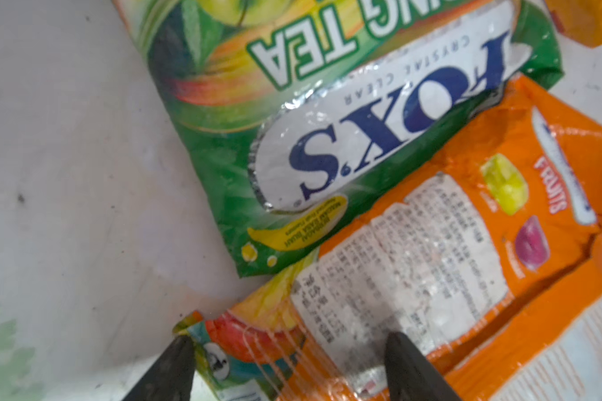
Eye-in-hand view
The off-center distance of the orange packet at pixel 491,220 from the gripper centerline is 6 centimeters right.
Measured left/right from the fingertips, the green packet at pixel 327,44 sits 1 centimeter right.
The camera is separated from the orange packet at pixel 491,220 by 9 centimeters.
